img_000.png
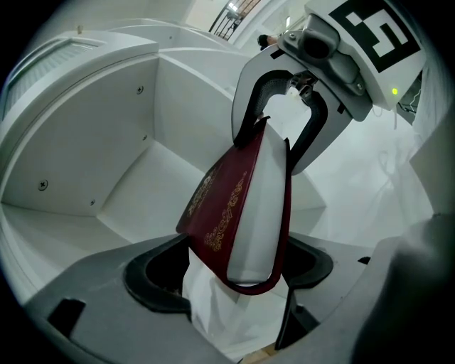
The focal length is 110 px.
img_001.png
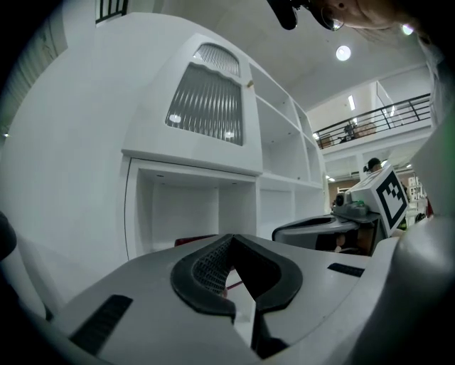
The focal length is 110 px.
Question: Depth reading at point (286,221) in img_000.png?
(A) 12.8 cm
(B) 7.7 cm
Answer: B

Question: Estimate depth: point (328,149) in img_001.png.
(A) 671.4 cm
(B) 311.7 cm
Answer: B

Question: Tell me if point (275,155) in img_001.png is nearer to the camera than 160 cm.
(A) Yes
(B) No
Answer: A

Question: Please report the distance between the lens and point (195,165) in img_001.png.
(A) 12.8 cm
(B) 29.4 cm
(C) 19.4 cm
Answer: C

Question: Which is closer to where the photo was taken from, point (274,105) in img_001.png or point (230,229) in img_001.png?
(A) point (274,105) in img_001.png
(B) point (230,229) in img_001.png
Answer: B

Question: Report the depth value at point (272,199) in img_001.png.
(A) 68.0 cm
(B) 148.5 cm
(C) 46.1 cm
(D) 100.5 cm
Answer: A

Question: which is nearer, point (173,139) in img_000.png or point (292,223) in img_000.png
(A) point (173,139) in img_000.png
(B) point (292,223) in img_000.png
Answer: A

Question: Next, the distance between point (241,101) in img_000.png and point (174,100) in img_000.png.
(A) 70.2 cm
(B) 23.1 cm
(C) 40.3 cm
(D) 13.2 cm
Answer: D

